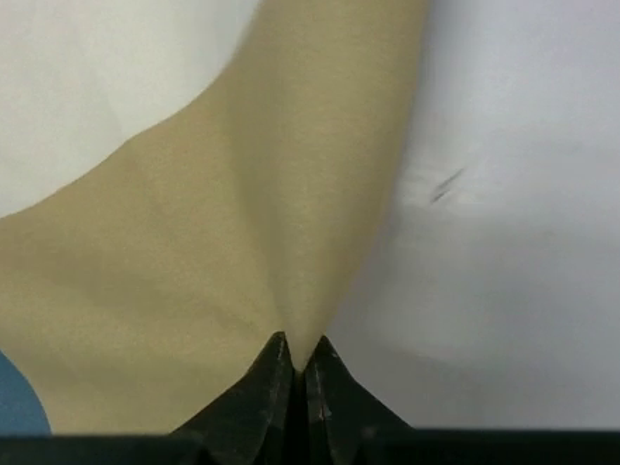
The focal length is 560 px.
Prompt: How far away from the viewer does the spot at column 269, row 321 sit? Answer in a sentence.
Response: The distance between the lens and the spot at column 269, row 321 is 17.1 cm.

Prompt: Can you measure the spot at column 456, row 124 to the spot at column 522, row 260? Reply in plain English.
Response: Straight-line distance, the spot at column 456, row 124 to the spot at column 522, row 260: 4.5 cm.

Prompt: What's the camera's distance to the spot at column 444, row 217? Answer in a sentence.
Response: By my estimate, the spot at column 444, row 217 is 16.9 cm from the camera.

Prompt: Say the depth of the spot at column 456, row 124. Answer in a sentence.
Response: Measured from the camera, the spot at column 456, row 124 is 16.9 cm away.

